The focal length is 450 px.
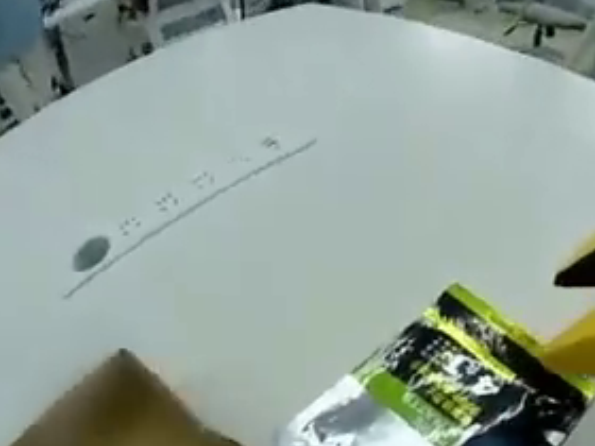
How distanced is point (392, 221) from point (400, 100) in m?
0.233

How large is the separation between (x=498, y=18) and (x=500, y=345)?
390.4 centimetres

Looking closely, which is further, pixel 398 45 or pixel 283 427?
pixel 398 45

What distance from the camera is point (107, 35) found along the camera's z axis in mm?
2458

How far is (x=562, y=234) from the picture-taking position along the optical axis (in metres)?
0.315

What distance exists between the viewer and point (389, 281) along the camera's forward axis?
0.304m

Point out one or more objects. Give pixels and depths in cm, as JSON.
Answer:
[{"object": "silver-green pouch", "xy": [440, 432], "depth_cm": 21.2}, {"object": "white table", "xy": [383, 149], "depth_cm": 44.0}]

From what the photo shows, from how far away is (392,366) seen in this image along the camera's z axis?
0.823 feet

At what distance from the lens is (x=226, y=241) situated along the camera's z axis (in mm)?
366

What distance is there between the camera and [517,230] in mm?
325

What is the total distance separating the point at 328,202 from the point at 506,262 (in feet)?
0.515

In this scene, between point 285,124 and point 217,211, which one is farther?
point 285,124

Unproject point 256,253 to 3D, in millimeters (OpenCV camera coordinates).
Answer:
(-33, 23, 348)

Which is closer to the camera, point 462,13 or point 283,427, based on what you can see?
point 283,427

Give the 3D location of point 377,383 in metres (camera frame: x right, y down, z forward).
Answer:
(0.044, 0.092, 0.244)

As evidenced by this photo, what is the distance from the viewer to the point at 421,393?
0.232m

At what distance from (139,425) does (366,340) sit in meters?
0.151

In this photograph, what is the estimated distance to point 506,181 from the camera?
37.6 cm
